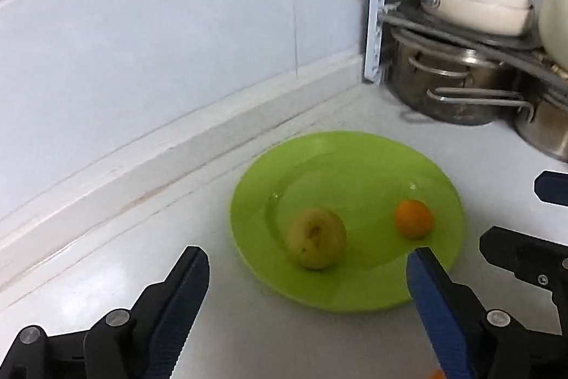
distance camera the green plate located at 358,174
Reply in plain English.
It's roughly 35.3 cm from the lens.

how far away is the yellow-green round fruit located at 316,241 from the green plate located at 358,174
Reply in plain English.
Looks like 13.2 cm.

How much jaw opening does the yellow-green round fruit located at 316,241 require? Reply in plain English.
Looks like 4.7 cm.

